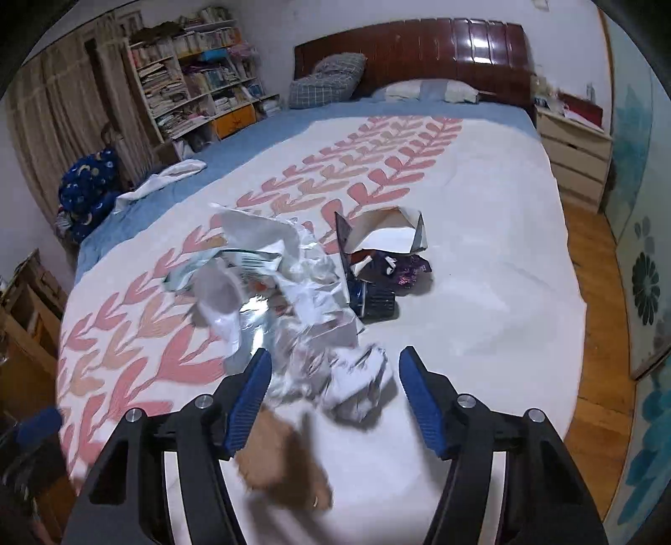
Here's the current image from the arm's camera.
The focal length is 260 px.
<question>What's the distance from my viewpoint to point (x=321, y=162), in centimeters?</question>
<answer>I'd say 56.7 cm.</answer>
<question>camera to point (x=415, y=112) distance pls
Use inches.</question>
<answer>35.0 in, roughly.</answer>
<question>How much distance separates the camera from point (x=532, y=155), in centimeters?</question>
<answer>About 44.2 cm.</answer>
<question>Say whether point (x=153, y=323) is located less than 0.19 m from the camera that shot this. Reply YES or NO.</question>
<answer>NO</answer>
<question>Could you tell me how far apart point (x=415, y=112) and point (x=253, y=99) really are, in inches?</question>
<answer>Around 81.2 in, point to point.</answer>
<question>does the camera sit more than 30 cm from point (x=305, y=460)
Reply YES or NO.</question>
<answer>NO</answer>
